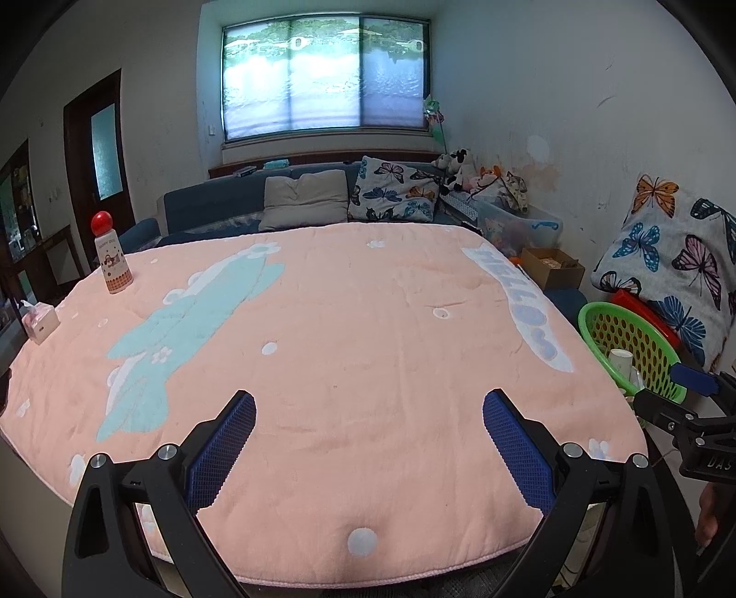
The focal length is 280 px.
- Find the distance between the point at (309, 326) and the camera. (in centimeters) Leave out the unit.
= 36.9
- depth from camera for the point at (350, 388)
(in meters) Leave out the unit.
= 0.283
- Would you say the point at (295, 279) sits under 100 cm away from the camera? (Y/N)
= Y
